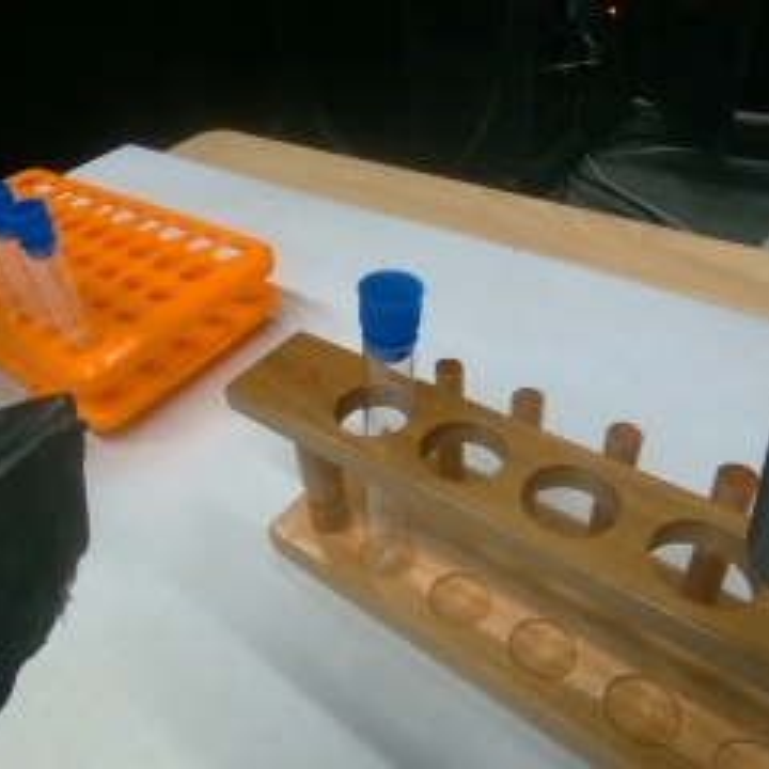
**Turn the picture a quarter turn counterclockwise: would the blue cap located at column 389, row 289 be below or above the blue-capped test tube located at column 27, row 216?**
above

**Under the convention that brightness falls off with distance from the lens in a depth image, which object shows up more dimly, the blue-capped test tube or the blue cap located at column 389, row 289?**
the blue-capped test tube

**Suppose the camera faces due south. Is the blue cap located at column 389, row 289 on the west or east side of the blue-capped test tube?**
west

